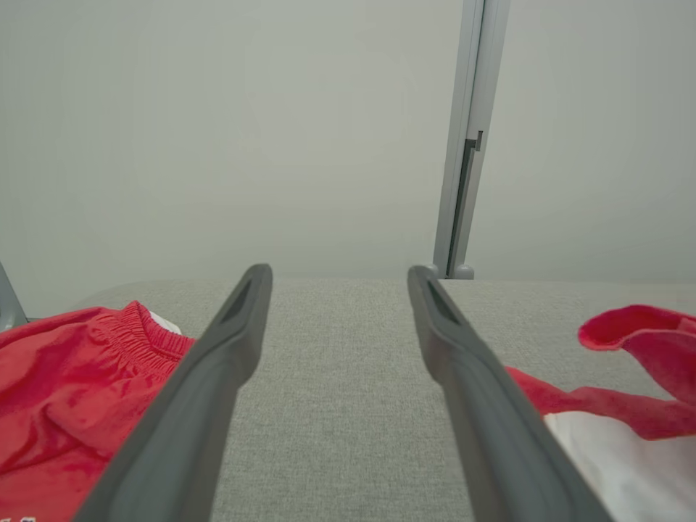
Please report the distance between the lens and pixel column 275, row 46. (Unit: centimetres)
It's about 55.1 cm away.
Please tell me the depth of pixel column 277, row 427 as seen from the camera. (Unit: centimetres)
That's 24.1 cm.
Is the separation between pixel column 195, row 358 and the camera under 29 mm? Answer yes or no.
No.
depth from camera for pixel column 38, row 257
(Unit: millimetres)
The depth is 758 mm.
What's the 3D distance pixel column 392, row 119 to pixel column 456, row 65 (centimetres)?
About 12.8 cm apart.
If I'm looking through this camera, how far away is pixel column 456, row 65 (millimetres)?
The depth is 551 mm.
